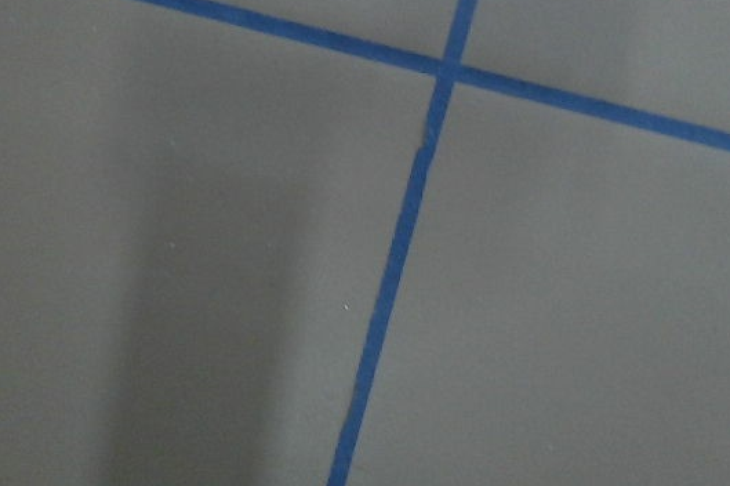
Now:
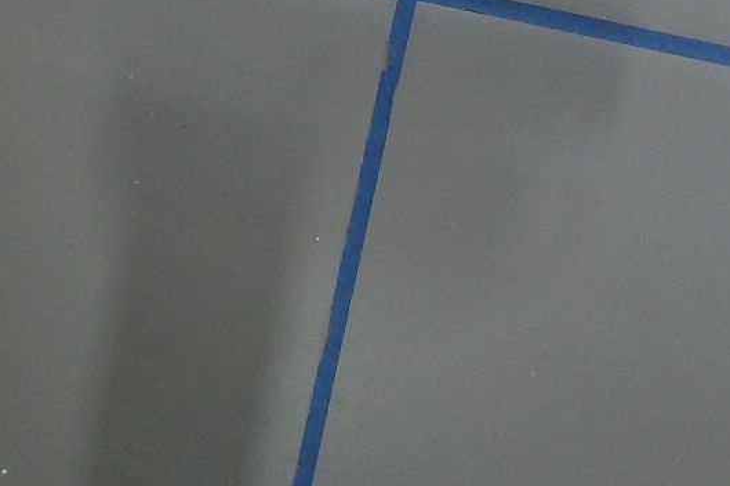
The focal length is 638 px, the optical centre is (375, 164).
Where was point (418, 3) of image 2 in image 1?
[456, 84]
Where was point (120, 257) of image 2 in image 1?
[155, 315]
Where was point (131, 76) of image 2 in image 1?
[176, 141]
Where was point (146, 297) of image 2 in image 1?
[178, 355]
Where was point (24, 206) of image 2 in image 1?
[64, 261]
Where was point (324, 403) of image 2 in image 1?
[345, 467]
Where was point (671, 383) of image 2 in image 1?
[682, 462]
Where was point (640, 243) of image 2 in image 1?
[658, 326]
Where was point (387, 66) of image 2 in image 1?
[422, 144]
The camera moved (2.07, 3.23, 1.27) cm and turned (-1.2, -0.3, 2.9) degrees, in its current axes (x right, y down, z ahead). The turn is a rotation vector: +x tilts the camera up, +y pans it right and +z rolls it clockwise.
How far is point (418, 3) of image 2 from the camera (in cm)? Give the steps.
Same point in image 1: (456, 84)
Lens distortion: small
With the camera's turn undone = (456, 84) rotated by (1.2, 0.3, -2.9) degrees = (455, 66)
Disparity in y = 66 - 3 = 63 px
Pixels from centre = 66 - 164 = -98 px
Depth = (focal length * move down - pixels from centre * move ahead) / disparity = (638 * 3.23 - (-98) * 1.27) / 63 = (2060.74 - (-124.46)) / 63 = 2185.2 / 63 = 34.7 cm
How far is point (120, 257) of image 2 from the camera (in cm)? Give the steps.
Same point in image 1: (155, 315)
Lens distortion: small
With the camera's turn undone = (155, 315) rotated by (1.2, 0.3, -2.9) degrees = (167, 311)
Disparity in y = 311 - 257 = 54 px
Pixels from centre = 311 - 164 = 147 px
Depth = (focal length * move down - pixels from centre * move ahead) / disparity = (638 * 3.23 - 147 * 1.27) / 54 = (2060.74 - 186.69) / 54 = 1874.05 / 54 = 34.7 cm
